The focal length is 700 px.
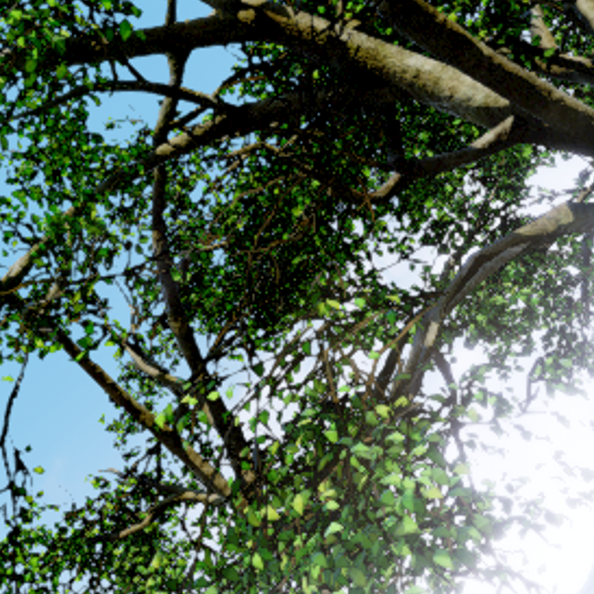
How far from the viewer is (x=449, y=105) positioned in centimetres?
783

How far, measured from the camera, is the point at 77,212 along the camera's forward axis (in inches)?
394

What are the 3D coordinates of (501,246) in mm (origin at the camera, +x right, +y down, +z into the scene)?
(2095, -509, 7476)

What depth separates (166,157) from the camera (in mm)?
9620

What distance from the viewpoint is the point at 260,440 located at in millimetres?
5954

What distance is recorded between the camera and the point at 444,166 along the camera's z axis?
716 centimetres

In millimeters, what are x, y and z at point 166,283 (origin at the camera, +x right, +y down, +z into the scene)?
(-2431, -219, 12556)

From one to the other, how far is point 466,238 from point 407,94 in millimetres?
5265

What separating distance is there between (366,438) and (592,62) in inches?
321

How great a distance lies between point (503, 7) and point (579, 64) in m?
1.91

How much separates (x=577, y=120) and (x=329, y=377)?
3.30 meters

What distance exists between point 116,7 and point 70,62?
9.20 feet

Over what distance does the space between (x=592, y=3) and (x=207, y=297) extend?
31.8ft

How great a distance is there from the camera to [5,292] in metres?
9.33

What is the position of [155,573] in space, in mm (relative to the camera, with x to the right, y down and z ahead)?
(-2908, 5608, 13797)

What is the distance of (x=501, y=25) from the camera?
10219 mm

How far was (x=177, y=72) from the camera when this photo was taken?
38.0ft

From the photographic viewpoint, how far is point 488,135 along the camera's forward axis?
7.27m
